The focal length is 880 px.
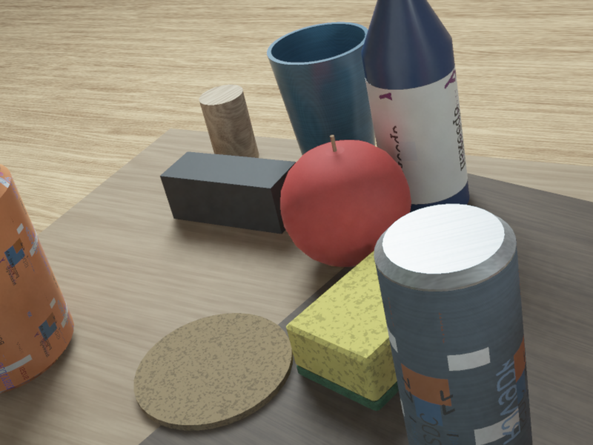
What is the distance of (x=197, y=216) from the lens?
638 millimetres

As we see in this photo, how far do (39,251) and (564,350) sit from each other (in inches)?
11.82

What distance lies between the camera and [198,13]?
3.215m

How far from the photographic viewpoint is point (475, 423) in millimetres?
343

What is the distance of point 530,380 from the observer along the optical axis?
0.443 m

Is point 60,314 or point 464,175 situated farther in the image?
point 464,175

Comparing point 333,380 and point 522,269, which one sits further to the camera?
point 522,269

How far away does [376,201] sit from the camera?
0.512m

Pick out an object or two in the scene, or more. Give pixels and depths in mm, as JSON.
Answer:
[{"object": "cup", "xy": [324, 83], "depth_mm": 585}, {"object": "coaster", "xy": [213, 371], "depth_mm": 491}]

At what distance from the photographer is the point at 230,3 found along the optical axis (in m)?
3.241

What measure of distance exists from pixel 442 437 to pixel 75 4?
357.3 cm

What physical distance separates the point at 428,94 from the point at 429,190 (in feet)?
0.220

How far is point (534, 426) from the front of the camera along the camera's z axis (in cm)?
41.7

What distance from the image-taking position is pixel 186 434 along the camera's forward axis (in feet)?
1.508

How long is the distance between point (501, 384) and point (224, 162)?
1.105ft

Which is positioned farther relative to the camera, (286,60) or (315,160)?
(286,60)

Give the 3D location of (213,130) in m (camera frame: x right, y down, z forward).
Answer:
(-0.065, -0.071, 0.684)

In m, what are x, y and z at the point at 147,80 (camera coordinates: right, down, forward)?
(-0.468, -0.444, 2.752)
